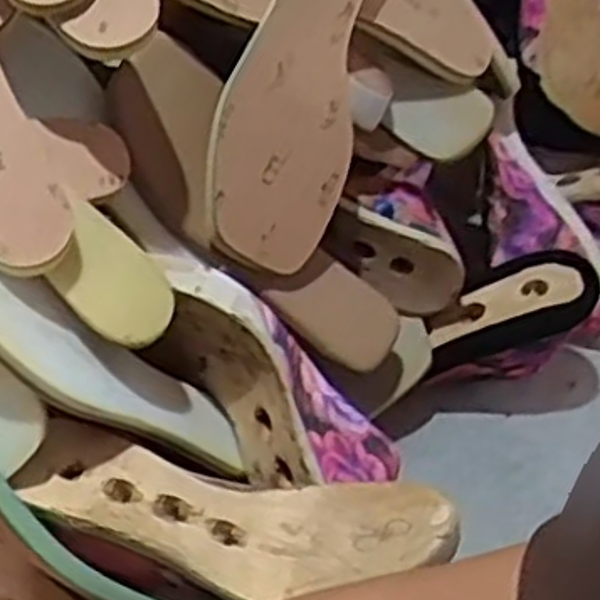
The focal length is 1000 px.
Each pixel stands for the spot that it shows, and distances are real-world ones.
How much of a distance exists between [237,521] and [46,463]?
10.9cm

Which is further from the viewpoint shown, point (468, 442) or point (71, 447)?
point (468, 442)

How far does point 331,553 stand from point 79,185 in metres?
0.239

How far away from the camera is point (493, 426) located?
70.9 cm

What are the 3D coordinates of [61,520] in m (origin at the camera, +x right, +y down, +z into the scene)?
(-0.124, 0.115, 0.503)

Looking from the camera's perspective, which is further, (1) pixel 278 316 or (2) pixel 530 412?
(2) pixel 530 412

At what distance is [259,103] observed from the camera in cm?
58.4

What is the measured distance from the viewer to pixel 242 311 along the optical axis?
22.15 inches

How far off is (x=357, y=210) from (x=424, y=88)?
8.9cm

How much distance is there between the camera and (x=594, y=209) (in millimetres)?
809

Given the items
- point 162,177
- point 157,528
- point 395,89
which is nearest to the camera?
point 157,528

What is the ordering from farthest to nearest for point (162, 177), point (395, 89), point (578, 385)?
1. point (578, 385)
2. point (395, 89)
3. point (162, 177)

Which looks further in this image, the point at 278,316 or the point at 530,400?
the point at 530,400

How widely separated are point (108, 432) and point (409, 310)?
0.777ft

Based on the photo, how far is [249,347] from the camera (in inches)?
22.57

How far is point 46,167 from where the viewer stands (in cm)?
52.0

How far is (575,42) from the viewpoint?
0.779 m

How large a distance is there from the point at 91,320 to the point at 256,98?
0.162m

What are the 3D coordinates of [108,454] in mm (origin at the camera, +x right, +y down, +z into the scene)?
(-105, 85, 539)

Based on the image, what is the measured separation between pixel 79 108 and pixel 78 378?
16.1cm

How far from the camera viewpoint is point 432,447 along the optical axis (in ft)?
2.259

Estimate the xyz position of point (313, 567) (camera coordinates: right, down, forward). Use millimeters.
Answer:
(7, 139, 514)

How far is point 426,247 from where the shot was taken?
65.5cm
